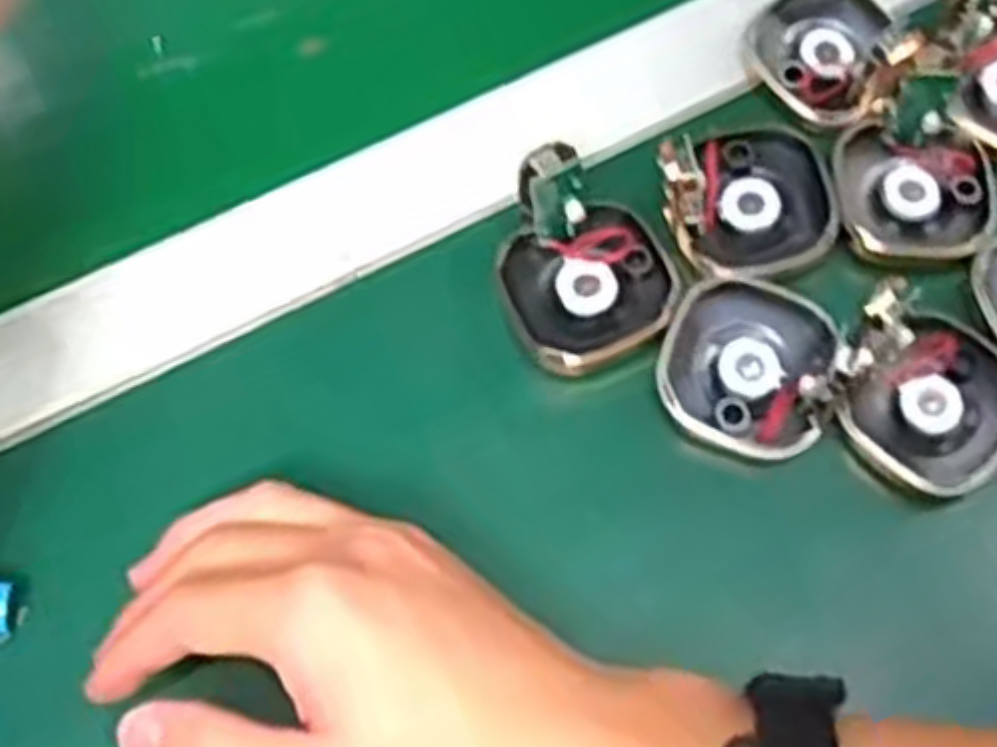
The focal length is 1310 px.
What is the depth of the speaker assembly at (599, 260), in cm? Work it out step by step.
Endpoints: (523, 159), (647, 345)
True size ≈ 7.0 cm
Size in pixels = √((647 - 523)² + (345 - 159)²) = 224 px
Distance = focal length · true size / size in pixels = 1310 · 7.0 / 224 = 40.9 cm
